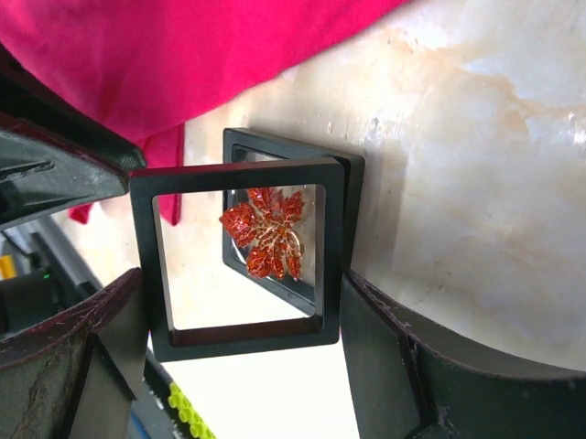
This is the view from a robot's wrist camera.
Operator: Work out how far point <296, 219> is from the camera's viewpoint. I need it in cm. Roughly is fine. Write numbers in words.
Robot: Sixteen centimetres.
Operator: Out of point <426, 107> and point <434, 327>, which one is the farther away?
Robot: Point <426, 107>.
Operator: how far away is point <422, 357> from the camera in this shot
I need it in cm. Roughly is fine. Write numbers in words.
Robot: Eight centimetres.
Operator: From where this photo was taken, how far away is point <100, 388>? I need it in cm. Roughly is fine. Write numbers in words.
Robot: Nine centimetres.
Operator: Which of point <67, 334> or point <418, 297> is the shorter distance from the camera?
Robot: Point <67, 334>.
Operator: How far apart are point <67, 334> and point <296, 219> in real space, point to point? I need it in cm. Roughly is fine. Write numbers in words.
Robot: Ten centimetres.
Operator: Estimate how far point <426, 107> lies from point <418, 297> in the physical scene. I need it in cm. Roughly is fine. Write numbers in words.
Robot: Six centimetres.
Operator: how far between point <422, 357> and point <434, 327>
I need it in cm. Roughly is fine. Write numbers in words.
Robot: Two centimetres.
